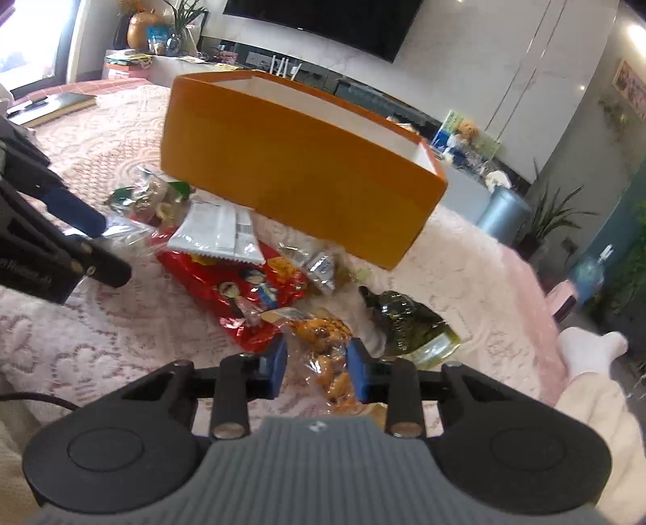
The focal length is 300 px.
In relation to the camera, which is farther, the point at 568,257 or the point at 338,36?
the point at 568,257

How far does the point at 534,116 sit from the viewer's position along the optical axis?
1.357 metres

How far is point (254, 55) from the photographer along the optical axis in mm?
1607

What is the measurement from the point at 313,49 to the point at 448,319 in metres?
1.908

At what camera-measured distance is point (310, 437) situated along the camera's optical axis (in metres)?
0.053

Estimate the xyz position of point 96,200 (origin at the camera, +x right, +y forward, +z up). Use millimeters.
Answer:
(-223, 233, 72)

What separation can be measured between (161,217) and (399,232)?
221 millimetres

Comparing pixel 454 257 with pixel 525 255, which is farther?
pixel 525 255

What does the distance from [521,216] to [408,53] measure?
1.145m

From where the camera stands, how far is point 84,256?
10.3cm

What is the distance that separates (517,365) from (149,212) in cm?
40.9

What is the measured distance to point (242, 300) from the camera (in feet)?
0.621

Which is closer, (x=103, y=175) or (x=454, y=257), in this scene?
(x=103, y=175)

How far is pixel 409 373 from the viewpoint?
0.294 ft

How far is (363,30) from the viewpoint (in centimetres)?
131.0

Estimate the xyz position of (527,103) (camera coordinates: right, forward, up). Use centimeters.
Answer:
(128.5, 132.8, 105.5)

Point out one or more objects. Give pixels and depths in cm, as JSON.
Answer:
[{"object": "open orange box", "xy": [298, 169], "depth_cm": 27.4}, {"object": "white pouch", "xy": [218, 230], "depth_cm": 21.4}, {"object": "grey bin", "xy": [501, 214], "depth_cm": 139.7}, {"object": "dark green pack", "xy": [407, 319], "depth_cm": 24.3}, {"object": "red bag", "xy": [242, 290], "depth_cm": 19.4}]

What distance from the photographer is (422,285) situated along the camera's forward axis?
327 mm
